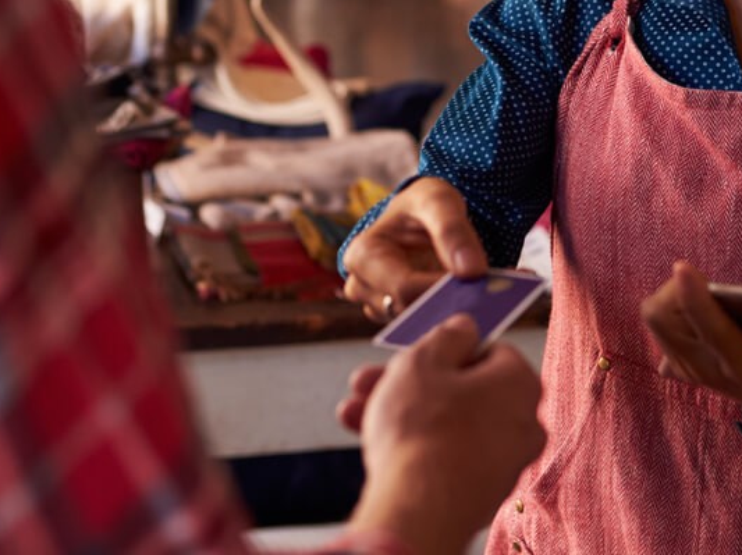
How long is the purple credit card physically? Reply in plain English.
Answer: around 0.1 m
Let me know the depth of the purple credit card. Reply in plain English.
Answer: It's roughly 1.5 m from the lens.
